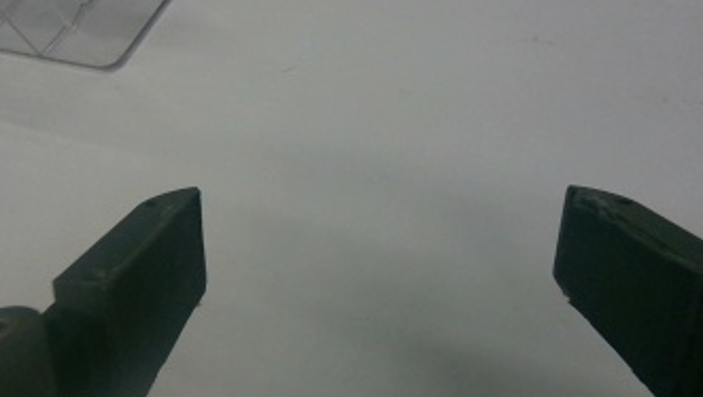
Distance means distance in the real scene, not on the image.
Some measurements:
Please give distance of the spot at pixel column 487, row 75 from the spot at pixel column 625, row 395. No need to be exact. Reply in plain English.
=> About 5 inches.
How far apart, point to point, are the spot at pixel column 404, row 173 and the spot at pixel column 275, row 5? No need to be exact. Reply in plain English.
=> Close to 4 inches.
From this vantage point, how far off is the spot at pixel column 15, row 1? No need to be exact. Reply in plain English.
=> Looks like 8 inches.
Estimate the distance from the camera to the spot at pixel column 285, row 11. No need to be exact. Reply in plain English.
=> 8 inches from the camera.
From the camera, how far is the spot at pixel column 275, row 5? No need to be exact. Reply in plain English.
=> I'd estimate 9 inches.
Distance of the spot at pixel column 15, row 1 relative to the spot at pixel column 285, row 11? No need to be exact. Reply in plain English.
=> My estimate is 5 inches.
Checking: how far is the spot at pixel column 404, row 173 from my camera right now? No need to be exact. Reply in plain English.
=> I'd estimate 7 inches.
